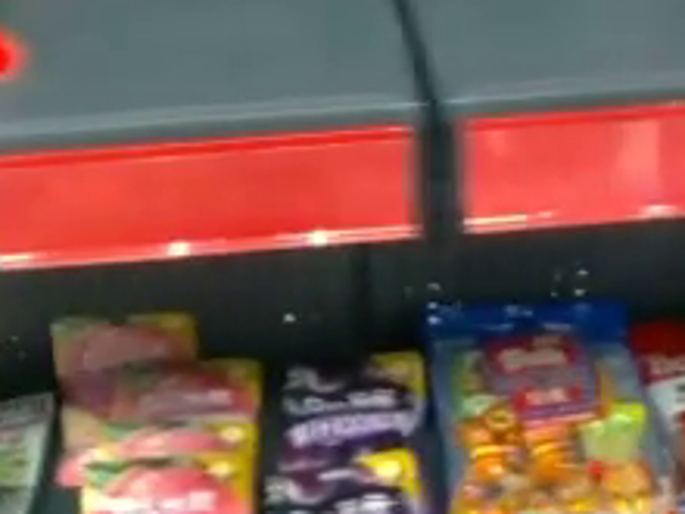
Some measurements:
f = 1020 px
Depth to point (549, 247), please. Around 818 millimetres.
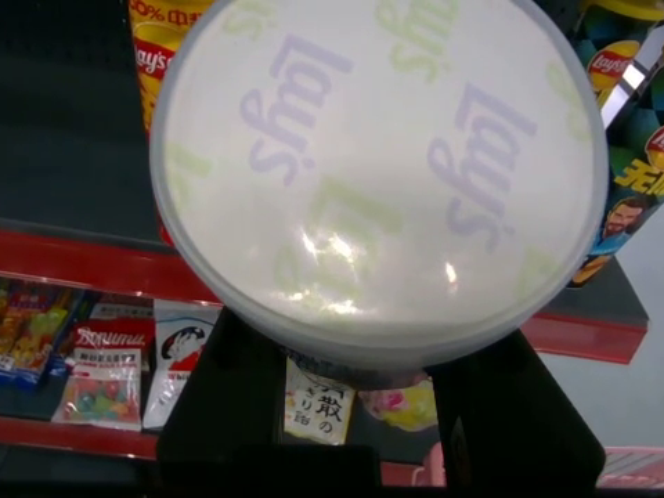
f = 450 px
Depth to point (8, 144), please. Around 442 millimetres.
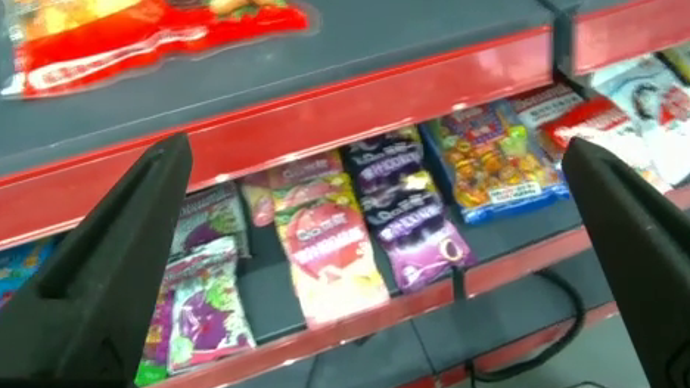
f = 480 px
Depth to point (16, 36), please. Around 288 millimetres.
